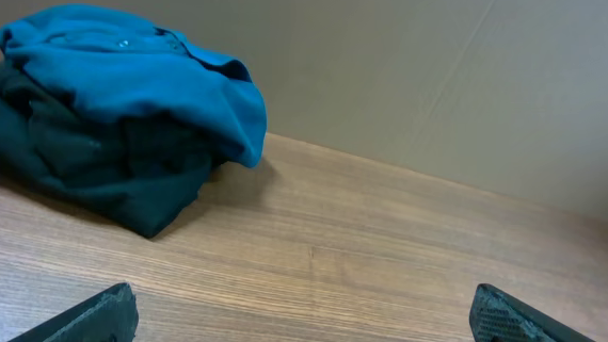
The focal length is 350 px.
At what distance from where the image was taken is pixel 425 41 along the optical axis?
543mm

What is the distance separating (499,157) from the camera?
652 millimetres

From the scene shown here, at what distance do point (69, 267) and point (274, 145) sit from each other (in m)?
0.356

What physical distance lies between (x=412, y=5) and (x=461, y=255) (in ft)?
1.209

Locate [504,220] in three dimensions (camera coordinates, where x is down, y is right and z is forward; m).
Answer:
(0.086, 0.352, 0.599)

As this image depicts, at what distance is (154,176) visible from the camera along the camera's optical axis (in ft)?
1.091

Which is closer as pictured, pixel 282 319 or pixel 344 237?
pixel 282 319

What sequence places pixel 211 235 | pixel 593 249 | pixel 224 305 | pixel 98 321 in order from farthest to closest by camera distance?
pixel 593 249 → pixel 211 235 → pixel 224 305 → pixel 98 321

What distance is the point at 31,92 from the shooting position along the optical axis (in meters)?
0.311

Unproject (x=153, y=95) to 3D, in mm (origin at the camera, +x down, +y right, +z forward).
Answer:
(-68, -136, 313)

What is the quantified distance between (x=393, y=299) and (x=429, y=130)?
1.195 ft

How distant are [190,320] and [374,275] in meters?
0.199

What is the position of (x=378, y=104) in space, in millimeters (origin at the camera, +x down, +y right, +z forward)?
(-113, 127, 596)

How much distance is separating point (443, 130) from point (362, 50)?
0.210 metres

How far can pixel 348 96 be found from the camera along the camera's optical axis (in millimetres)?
587

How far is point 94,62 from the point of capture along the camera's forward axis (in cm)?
31.7

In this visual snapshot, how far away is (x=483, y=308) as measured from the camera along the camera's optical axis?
3.46 inches

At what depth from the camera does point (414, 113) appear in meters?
0.605

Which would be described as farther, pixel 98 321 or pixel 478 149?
pixel 478 149

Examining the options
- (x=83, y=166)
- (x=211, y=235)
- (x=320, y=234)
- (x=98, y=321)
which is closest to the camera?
(x=98, y=321)

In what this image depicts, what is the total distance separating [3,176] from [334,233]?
1.146ft

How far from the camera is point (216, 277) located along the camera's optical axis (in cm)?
31.1

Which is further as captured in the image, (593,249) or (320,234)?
(593,249)
